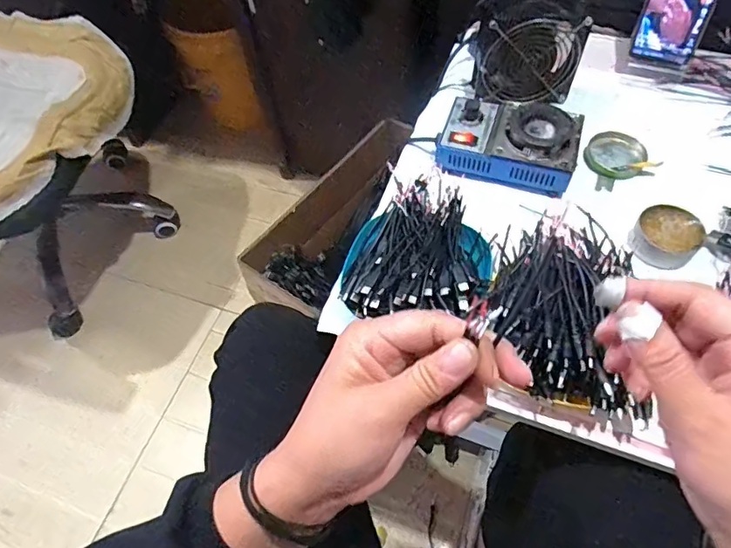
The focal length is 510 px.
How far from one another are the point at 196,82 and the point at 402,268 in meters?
1.133

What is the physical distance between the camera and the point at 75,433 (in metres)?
0.981

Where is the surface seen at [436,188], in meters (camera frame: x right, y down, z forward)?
(0.072, -0.086, 0.517)

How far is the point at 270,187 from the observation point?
126.9 cm

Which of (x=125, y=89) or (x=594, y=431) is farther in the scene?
(x=125, y=89)

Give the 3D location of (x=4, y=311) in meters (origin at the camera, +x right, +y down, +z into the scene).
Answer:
(-0.778, 0.082, 1.103)

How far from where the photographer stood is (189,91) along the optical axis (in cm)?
136.5

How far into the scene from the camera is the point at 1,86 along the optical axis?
91.1 centimetres

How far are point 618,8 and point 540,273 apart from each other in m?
0.490

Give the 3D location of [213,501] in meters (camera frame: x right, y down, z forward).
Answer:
(-0.085, 0.128, 0.287)

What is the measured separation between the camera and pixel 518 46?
23.82 inches

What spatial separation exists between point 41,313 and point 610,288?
1166mm

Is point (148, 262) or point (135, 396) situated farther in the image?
point (148, 262)

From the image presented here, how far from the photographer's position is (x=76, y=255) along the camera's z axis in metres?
1.129

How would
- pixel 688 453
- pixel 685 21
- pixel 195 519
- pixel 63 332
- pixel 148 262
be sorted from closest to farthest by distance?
pixel 688 453, pixel 195 519, pixel 685 21, pixel 63 332, pixel 148 262

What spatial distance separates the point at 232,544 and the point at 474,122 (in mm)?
488

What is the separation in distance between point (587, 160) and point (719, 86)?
22.8cm

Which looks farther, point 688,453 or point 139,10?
point 139,10

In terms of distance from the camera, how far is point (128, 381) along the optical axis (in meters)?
1.012

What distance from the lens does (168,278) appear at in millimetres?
1196

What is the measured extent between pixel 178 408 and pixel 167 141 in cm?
76.7

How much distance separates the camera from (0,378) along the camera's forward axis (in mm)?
1062

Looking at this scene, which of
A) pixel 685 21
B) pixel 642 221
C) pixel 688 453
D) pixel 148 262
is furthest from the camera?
pixel 148 262
